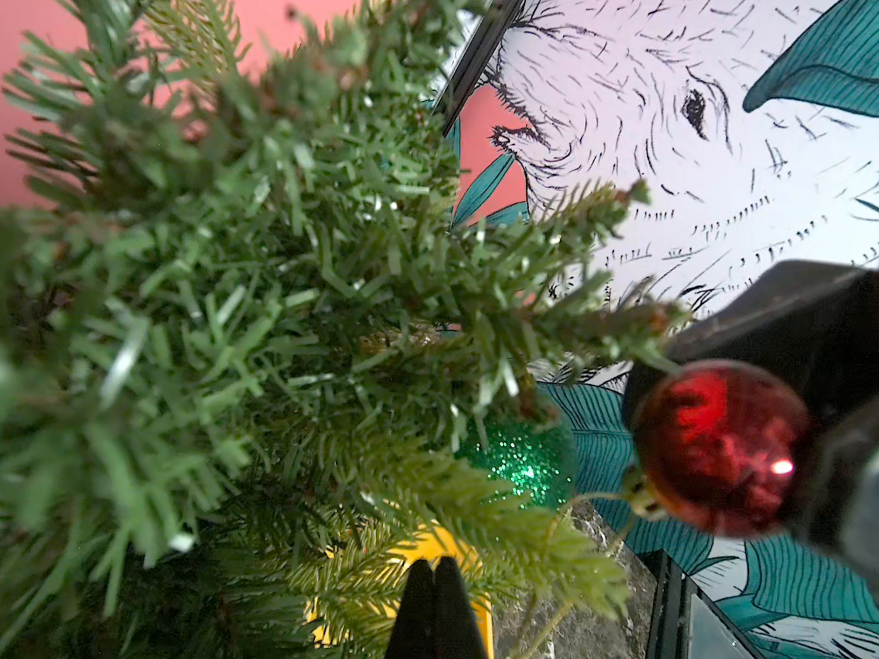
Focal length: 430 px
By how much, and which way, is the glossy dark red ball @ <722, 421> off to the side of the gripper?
Something like 44 mm to the right.
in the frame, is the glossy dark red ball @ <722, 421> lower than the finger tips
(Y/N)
N.
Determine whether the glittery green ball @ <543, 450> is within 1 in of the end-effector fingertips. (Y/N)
N.
